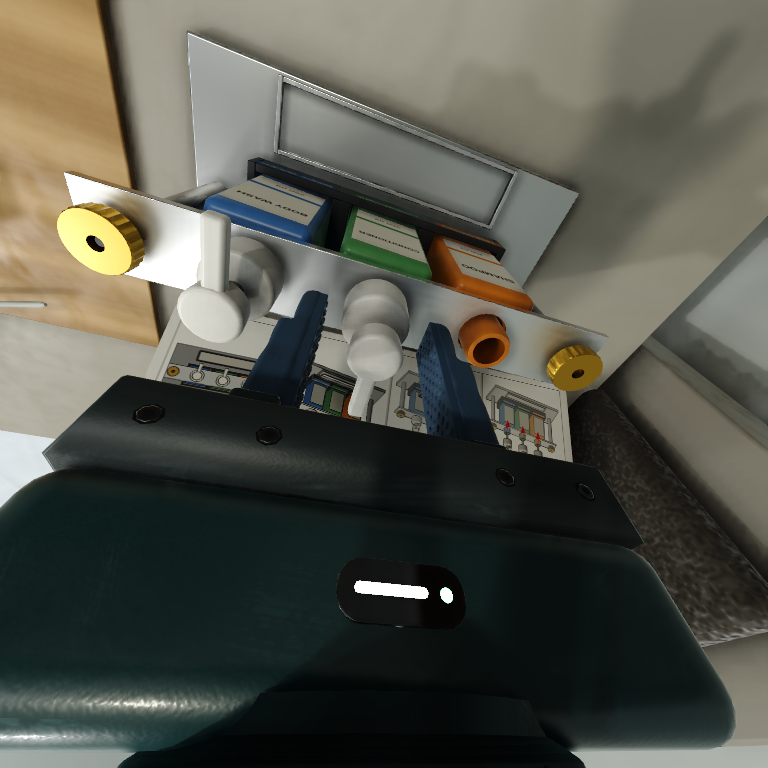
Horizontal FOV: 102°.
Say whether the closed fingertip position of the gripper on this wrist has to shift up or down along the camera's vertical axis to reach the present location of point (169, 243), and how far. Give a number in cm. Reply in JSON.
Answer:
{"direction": "up", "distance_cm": 3.7}

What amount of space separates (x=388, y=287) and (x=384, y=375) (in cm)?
4.5

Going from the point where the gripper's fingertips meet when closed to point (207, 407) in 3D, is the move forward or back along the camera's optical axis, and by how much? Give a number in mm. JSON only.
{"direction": "back", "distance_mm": 91}

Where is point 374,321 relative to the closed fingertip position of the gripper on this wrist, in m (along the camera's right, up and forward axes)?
(0.000, 0.001, -0.007)

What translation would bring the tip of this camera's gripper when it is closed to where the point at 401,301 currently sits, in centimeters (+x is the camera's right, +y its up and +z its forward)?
(1.3, 1.1, -0.5)

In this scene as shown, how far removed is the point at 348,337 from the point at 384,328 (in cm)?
2.9

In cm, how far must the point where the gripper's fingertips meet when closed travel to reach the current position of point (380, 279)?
2.3

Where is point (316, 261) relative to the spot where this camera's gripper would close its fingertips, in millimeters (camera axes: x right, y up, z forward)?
(-29, 31, 0)

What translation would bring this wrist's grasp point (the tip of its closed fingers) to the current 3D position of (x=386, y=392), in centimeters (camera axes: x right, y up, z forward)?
(0.7, -3.7, 15.6)

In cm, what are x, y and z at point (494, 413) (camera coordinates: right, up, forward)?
(11.8, -3.1, 32.9)

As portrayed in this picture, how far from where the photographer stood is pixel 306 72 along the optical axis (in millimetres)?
197

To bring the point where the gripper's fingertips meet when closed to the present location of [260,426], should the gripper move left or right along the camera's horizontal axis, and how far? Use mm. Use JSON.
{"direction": "left", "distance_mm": 20}

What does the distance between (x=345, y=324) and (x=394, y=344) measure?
3.4 cm

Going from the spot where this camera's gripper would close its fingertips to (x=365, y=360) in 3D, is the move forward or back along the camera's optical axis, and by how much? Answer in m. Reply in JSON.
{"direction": "back", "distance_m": 0.023}

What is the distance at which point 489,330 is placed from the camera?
15.9 centimetres

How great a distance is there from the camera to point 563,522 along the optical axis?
6.3 centimetres

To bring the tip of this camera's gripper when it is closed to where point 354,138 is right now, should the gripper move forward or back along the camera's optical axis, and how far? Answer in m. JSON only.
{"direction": "forward", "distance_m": 0.061}

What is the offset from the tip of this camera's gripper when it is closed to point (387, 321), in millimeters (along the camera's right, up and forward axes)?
(6, 1, -7)

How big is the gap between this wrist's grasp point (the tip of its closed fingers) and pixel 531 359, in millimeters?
104

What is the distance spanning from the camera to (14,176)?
0.731 feet
